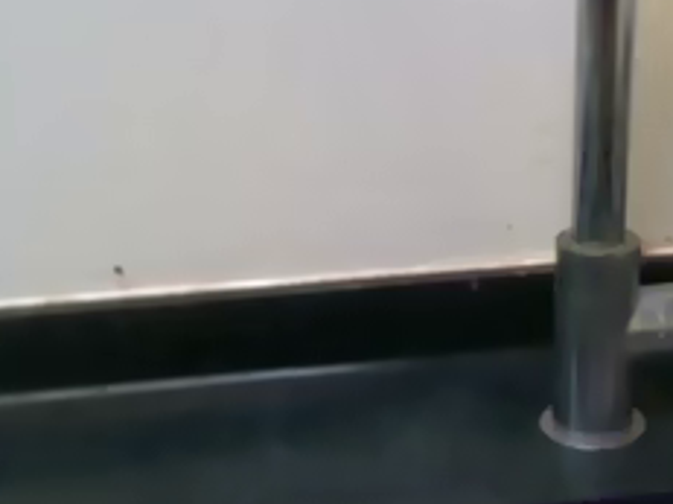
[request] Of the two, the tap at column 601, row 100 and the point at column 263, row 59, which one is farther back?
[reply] point at column 263, row 59
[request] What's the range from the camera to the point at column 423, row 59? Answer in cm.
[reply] 46.8
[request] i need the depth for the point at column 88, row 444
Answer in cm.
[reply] 46.2
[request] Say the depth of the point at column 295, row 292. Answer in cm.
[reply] 49.8
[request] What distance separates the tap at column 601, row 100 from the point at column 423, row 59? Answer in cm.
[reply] 12.8
